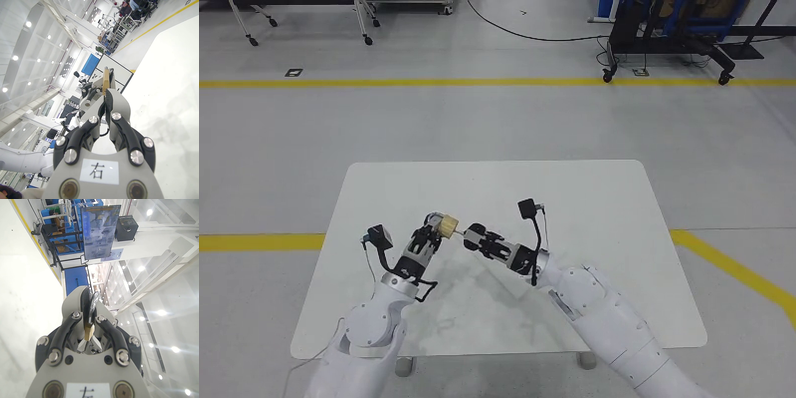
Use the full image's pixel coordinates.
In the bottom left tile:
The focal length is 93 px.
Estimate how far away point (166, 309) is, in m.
3.68
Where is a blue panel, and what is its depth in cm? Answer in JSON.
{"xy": [76, 280], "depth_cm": 367.9}
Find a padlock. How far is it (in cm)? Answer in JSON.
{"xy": [88, 331], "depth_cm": 11.4}
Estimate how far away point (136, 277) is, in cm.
481.5
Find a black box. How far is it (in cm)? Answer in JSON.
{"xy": [126, 229], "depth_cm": 274.4}
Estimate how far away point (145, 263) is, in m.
4.17
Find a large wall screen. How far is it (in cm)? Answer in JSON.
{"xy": [98, 232], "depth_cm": 221.7}
